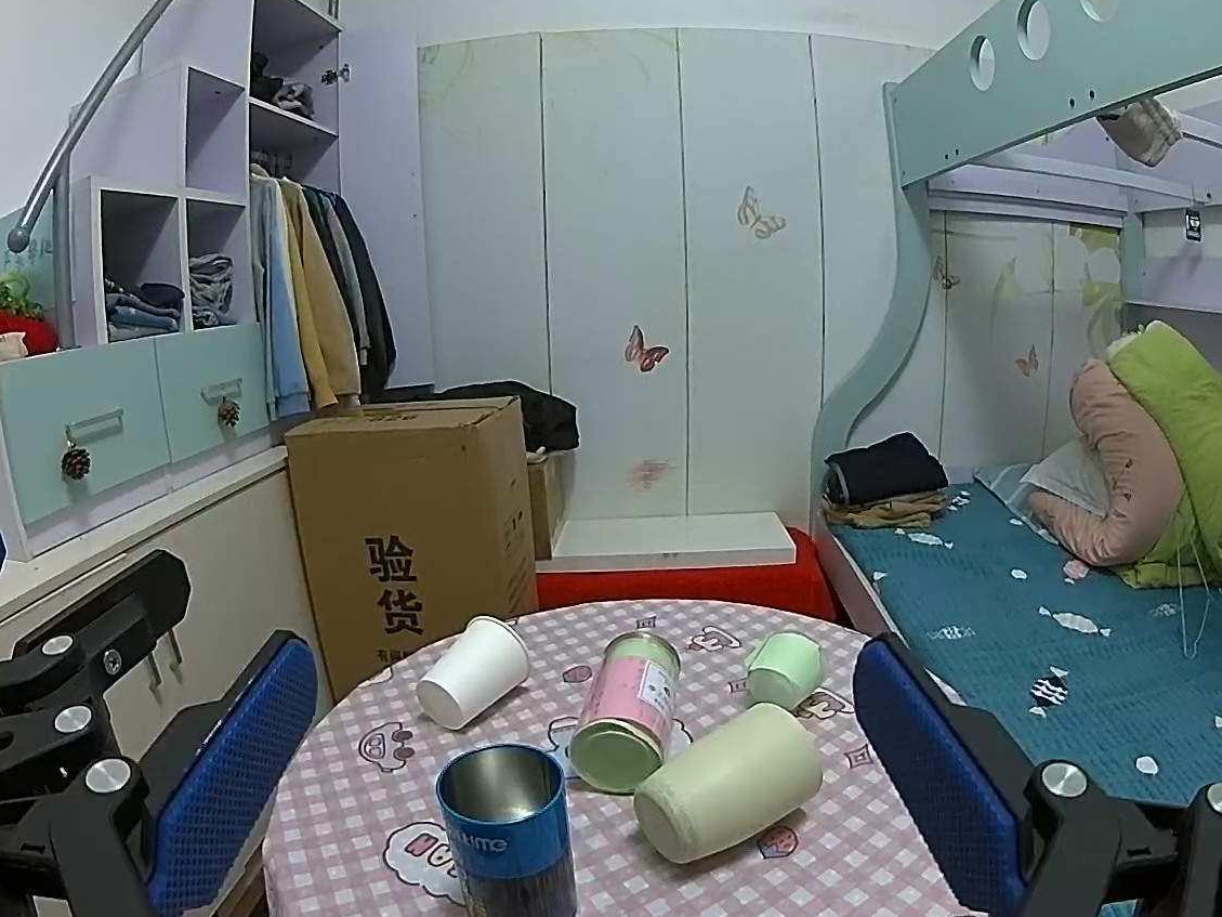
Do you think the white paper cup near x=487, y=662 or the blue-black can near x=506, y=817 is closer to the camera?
The blue-black can
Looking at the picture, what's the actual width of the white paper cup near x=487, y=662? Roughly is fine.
6 centimeters
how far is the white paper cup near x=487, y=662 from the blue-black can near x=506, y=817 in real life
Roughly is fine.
24 centimeters
